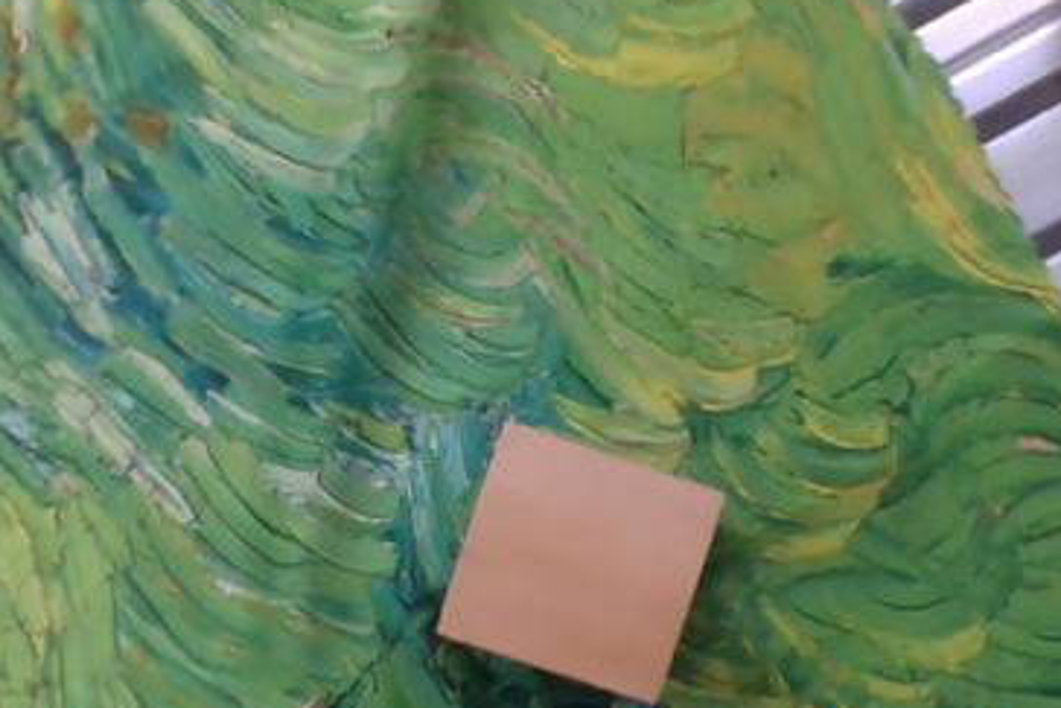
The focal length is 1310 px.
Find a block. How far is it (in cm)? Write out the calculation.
Location: (590, 531)
Edge pixels: (471, 527), (689, 600)
Size in the image = √((689 - 471)² + (600 - 527)²) = 230 px
True size ≈ 5.9 cm
Distance = focal length · true size / size in the image = 1310 · 5.9 / 230 = 33.6 cm
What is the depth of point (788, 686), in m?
0.394
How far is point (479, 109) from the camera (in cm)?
38.9
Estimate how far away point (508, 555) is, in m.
0.337
